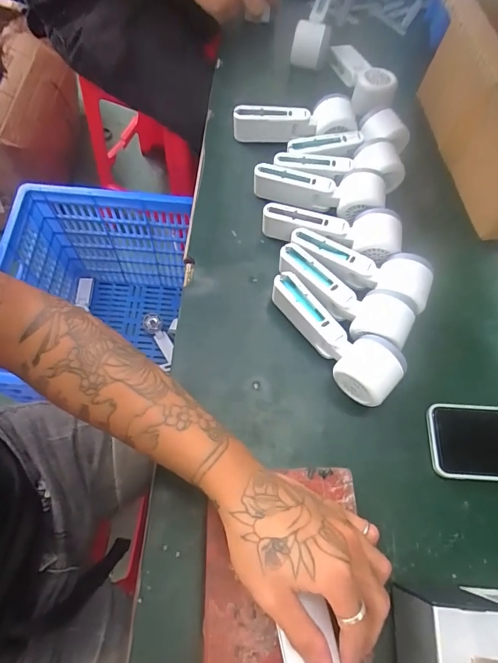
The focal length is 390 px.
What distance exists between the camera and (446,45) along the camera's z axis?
0.509m

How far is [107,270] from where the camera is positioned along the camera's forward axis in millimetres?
1197

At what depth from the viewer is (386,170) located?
1.628 ft

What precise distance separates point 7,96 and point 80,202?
0.471m

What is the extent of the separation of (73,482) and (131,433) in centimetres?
27.7

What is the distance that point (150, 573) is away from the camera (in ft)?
1.125

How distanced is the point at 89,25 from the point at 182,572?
0.969 metres

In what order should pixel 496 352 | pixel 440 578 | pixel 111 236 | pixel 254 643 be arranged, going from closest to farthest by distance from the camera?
pixel 254 643 → pixel 440 578 → pixel 496 352 → pixel 111 236

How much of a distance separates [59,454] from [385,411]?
418 mm

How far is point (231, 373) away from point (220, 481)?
15.5cm

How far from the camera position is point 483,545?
0.371m

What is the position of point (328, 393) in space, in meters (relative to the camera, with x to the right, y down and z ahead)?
(0.086, 0.067, 0.416)

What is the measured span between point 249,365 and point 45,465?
304mm

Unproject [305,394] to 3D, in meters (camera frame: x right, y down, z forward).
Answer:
(0.060, 0.067, 0.414)

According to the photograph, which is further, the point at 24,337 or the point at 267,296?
the point at 267,296

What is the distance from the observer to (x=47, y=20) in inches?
31.05

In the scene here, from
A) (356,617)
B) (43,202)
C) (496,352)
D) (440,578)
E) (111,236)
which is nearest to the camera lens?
(356,617)

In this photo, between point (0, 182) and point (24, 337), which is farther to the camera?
point (0, 182)

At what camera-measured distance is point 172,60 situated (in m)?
0.711

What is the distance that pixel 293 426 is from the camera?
1.323ft

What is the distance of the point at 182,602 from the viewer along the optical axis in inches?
13.56

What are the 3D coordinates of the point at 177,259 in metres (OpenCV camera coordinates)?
(-0.214, -0.216, 1.150)

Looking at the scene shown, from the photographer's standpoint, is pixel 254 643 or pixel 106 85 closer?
pixel 254 643
